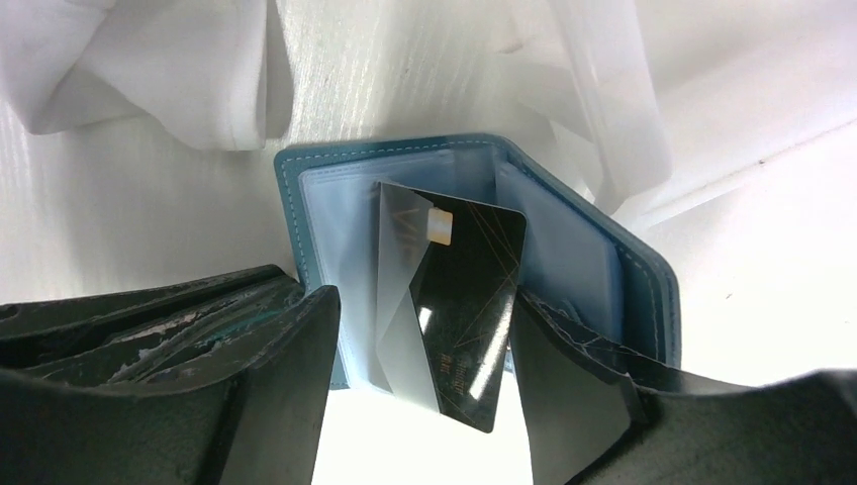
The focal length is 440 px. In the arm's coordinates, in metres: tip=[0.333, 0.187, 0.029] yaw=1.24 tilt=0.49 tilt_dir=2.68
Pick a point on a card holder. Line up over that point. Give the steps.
Card holder: at (596, 273)
Where the gripper would land: (421, 293)
Error right in the image ≈ 0.042 m
Error up in the image ≈ 0.024 m
Image right, in the arm's axes = (cos(yaw), sin(yaw)) = (cos(1.24), sin(1.24)) = (0.325, 0.946)
Image up, in the arm's axes = (-sin(yaw), cos(yaw)) = (-0.946, 0.325)
Move = error right × image right + error up × image up = 0.042 × (0.325, 0.946) + 0.024 × (-0.946, 0.325) = (-0.009, 0.048) m
Goal = tip + move = (0.333, 0.187) + (-0.009, 0.048) = (0.324, 0.235) m
Distance to move = √((-0.009)² + 0.048²) = 0.049 m
Lined up before the move (within 0.02 m)? 0.049 ≥ 0.02, so no
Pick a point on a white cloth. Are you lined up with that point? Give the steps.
White cloth: at (177, 60)
Where the gripper would land: (421, 293)
Error right in the image ≈ -0.070 m
Error up in the image ≈ 0.073 m
Image right, in the arm's axes = (cos(yaw), sin(yaw)) = (cos(1.24), sin(1.24)) = (0.325, 0.946)
Image up, in the arm's axes = (-sin(yaw), cos(yaw)) = (-0.946, 0.325)
Move = error right × image right + error up × image up = -0.070 × (0.325, 0.946) + 0.073 × (-0.946, 0.325) = (-0.092, -0.042) m
Goal = tip + move = (0.333, 0.187) + (-0.092, -0.042) = (0.241, 0.145) m
Distance to move = √((-0.092)² + (-0.042)²) = 0.101 m
Lined up (within 0.02 m)? 0.101 ≥ 0.02, so no
